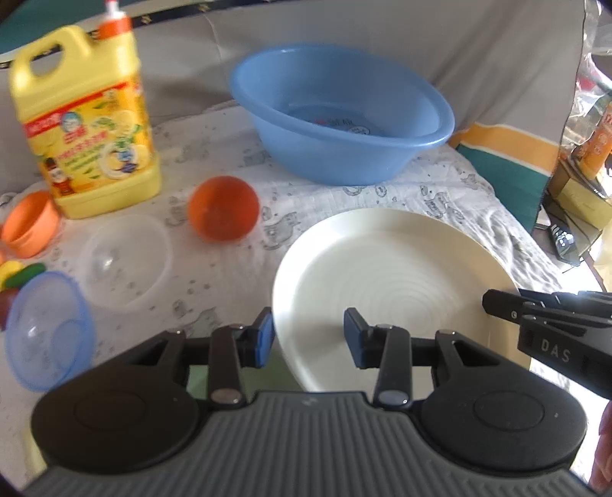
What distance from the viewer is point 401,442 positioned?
0.149 ft

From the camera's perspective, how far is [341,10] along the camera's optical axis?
0.313 m

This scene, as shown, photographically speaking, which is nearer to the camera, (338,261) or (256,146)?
(338,261)

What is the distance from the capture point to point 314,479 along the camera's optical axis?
0.123 feet

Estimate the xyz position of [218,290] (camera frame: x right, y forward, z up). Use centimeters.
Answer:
(-7.7, 23.2, -3.8)

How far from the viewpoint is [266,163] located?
33.9cm

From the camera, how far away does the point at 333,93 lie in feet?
1.344

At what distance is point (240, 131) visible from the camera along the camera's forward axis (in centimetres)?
36.2

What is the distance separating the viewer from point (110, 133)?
0.707 feet

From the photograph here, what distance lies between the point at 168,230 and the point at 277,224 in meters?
0.114

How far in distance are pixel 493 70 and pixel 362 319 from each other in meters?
0.534

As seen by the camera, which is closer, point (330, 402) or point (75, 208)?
point (330, 402)

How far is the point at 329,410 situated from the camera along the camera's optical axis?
0.057 metres

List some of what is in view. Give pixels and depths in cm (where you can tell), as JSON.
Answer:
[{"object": "clear bowl", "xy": [126, 260]}, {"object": "large white plate", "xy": [386, 279], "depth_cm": 18.8}, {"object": "blue basin", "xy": [340, 111], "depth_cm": 42.1}, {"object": "orange bowl", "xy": [223, 207], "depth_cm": 26.5}, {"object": "orange cup", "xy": [28, 229]}, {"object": "yellow detergent jug", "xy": [88, 126], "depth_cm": 19.7}]

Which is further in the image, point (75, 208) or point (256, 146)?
point (256, 146)

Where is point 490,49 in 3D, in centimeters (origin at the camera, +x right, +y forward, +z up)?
(33.4, 34.8, 36.0)

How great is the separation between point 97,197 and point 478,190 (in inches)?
19.55

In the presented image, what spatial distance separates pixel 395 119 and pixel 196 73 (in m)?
0.305
